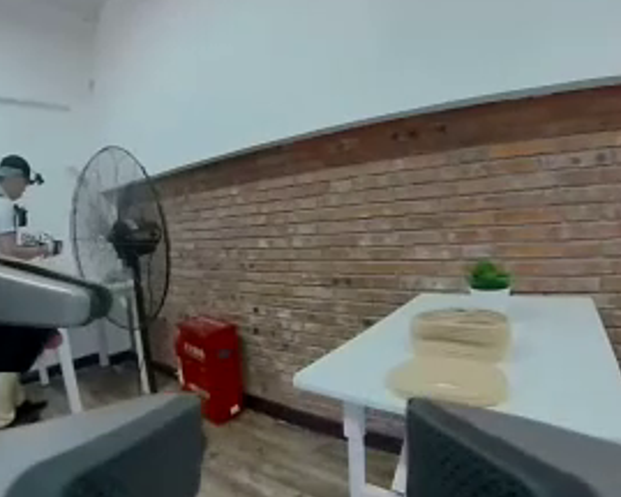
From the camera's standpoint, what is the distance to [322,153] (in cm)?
156.7

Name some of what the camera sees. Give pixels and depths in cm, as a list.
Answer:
- round box (458, 331): 68.7 cm

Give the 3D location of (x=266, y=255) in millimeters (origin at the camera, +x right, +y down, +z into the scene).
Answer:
(-230, 37, 1822)

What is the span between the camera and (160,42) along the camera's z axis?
1.998 metres

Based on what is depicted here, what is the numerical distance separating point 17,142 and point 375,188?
9.242 feet

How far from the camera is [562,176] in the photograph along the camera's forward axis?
3.395 feet

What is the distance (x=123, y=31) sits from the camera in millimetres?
2300

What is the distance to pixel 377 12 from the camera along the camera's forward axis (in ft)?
3.886

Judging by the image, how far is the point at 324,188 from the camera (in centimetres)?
158.2

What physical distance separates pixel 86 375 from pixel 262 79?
8.672 feet

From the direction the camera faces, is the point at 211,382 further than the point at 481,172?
Yes

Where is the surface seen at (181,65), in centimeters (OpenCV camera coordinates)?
(-78.1, -110.7, 188.5)

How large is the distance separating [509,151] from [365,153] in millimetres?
572

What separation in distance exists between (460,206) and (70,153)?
3006 millimetres

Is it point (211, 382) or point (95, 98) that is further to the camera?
point (95, 98)

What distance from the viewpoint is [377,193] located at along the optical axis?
1435 millimetres

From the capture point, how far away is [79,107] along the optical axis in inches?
102.06

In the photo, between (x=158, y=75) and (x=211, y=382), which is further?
(x=158, y=75)
